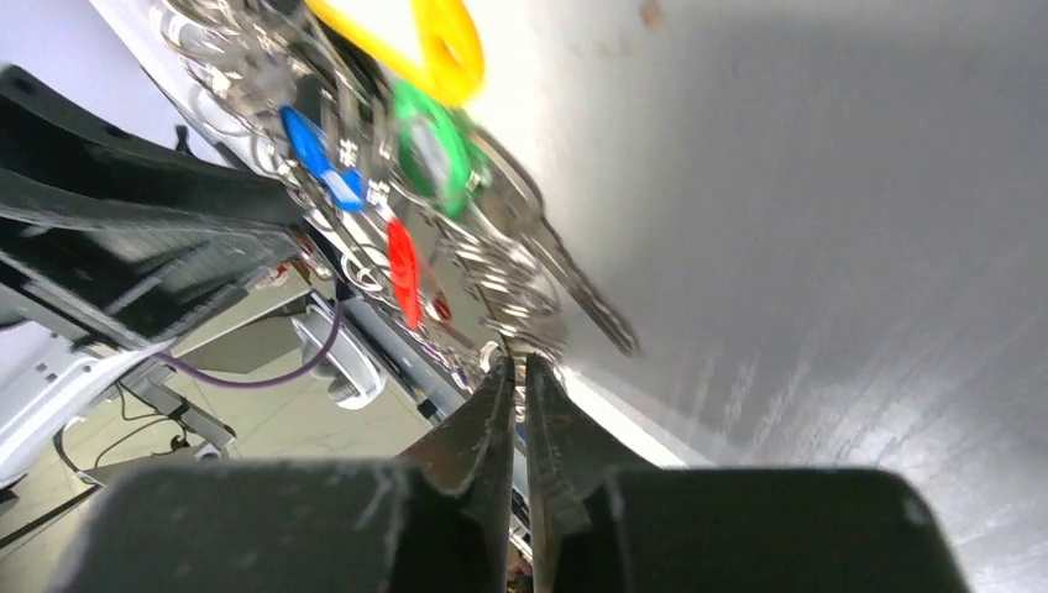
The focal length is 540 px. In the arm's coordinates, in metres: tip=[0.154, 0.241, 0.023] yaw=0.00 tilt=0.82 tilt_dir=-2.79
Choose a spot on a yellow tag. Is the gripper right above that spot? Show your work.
Yellow tag: pixel (441, 68)
Spot straight below the gripper: (543, 343)
Offset right in the image ≈ -0.026 m
Offset up in the image ≈ 0.079 m
Image right, in the arm's axes = (cos(yaw), sin(yaw)) = (cos(0.00), sin(0.00)) = (1.000, 0.000)
Image up, in the arm's axes = (-sin(yaw), cos(yaw)) = (0.000, 1.000)
Move = offset right · image right + offset up · image up = -0.026 · (1.000, 0.000) + 0.079 · (0.000, 1.000) = (-0.026, 0.079) m
Goal = tip + move = (0.154, 0.241) + (-0.026, 0.079) = (0.128, 0.320) m
Length of the move = √((-0.026)² + 0.079²) = 0.083 m
Lined up (within 0.02 m)? 0.083 ≥ 0.02, so no
